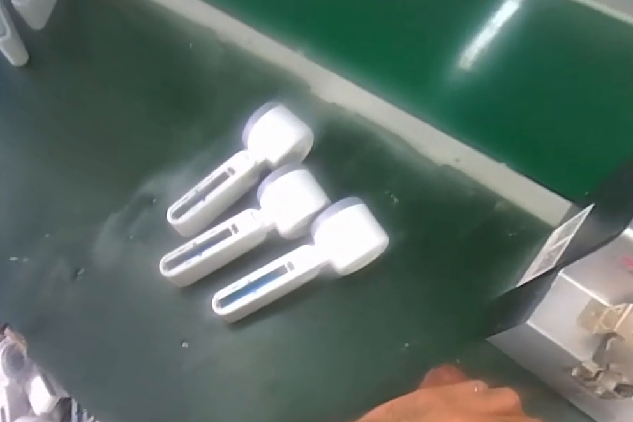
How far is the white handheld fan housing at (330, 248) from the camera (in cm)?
38.4
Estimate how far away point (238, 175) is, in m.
0.39
